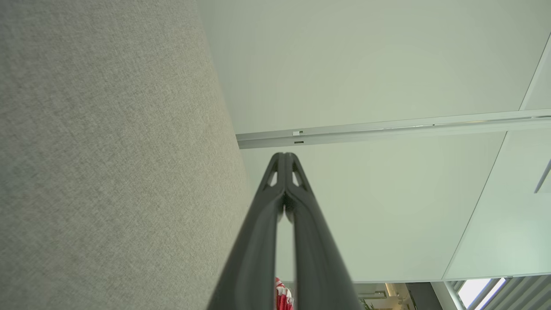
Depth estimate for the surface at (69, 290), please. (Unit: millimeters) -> 121 millimeters
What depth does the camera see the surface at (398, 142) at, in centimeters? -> 73.4 centimeters
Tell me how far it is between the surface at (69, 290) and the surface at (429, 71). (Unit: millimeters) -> 821 millimeters
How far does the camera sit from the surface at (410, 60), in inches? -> 23.6 inches
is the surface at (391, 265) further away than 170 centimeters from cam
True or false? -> false
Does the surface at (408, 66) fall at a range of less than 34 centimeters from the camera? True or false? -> false
